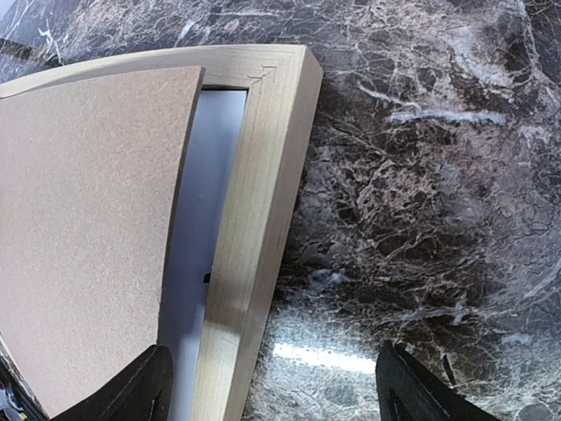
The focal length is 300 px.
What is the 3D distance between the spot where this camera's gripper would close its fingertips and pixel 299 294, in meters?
0.036

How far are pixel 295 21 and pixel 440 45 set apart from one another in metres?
0.065

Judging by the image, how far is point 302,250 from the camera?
12.2 cm

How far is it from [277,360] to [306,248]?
2.22 inches

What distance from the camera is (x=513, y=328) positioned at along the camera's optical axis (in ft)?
0.285

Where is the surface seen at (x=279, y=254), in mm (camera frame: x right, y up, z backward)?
(3, -18, -122)

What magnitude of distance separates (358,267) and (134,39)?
19.2 cm

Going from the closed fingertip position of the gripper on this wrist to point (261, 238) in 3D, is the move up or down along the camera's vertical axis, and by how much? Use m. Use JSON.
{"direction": "up", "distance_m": 0.043}

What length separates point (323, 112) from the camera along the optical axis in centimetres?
11.7

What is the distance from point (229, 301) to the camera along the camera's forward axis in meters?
0.108

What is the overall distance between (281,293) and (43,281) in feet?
0.415

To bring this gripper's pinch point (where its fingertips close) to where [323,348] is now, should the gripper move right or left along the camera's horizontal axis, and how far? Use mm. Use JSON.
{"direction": "right", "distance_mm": 22}

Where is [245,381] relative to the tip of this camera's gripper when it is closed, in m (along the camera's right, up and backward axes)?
(-0.013, -0.030, -0.034)

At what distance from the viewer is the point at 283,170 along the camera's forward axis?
0.103 m

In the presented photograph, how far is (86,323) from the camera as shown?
0.366 feet

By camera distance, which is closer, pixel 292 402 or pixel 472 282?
pixel 472 282

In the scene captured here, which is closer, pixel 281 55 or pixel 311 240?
pixel 281 55

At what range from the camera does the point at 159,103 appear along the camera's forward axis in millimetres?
92

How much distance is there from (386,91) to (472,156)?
4.2 cm

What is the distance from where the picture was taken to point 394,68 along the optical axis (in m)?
0.104

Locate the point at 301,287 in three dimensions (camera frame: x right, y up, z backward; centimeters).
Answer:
(1.2, -3.2, -12.3)

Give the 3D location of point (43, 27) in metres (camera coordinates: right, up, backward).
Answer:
(-0.271, 0.217, -0.236)

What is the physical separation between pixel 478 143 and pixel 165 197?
113mm

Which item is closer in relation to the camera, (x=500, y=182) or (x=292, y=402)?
(x=500, y=182)

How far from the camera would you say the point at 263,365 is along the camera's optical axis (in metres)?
0.132
